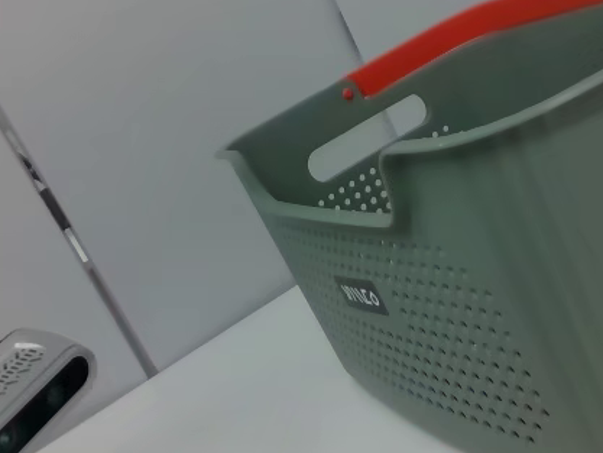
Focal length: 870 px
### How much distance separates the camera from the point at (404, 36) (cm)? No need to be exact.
roughly 85 cm

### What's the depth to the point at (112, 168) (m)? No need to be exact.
roughly 0.86 m

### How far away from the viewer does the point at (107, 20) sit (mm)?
roughly 842 mm

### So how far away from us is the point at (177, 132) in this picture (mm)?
roughly 879 mm

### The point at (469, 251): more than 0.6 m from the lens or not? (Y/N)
N

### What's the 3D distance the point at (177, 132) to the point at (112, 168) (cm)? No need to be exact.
roughly 7 cm

